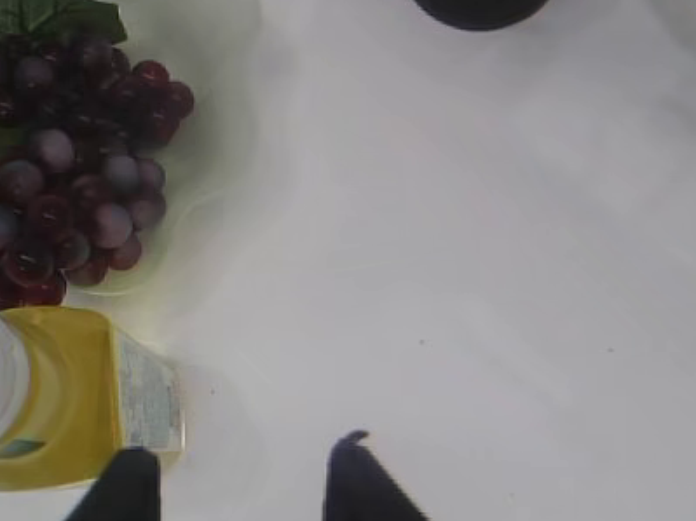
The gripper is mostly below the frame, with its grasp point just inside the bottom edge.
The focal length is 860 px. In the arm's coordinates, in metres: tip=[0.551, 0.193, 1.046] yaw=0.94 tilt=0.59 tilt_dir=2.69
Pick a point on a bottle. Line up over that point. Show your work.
Bottle: pixel (42, 408)
Where the gripper would land: (303, 485)
Error right in the image ~ -0.068 m
Error up in the image ~ 0.023 m
Image right, in the arm's axes = (cos(yaw), sin(yaw)) = (cos(0.94), sin(0.94)) = (0.590, 0.808)
Image up, in the arm's axes = (-sin(yaw), cos(yaw)) = (-0.808, 0.590)
Move = error right * image right + error up * image up = -0.068 * (0.590, 0.808) + 0.023 * (-0.808, 0.590) = (-0.059, -0.041) m
New position = tip + move = (0.551, 0.193) + (-0.059, -0.041) = (0.492, 0.152) m
Distance to move = sqrt((-0.059)**2 + (-0.041)**2) = 0.072 m
Already lined up (within 0.02 m)? 0.072 >= 0.02, so no
